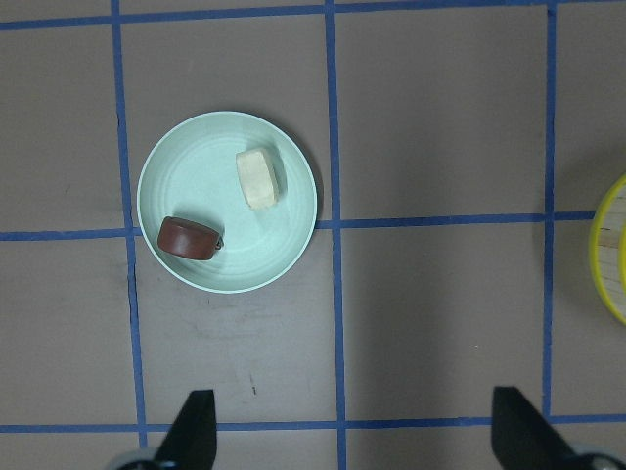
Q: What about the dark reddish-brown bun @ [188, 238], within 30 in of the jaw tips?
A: Yes.
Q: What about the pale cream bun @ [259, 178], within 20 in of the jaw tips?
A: Yes.
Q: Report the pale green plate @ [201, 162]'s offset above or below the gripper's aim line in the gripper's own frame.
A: 4.1 in up.
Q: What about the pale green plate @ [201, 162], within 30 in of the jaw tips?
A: Yes.
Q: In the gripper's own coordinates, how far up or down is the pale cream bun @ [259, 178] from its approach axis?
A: 3.3 in up.
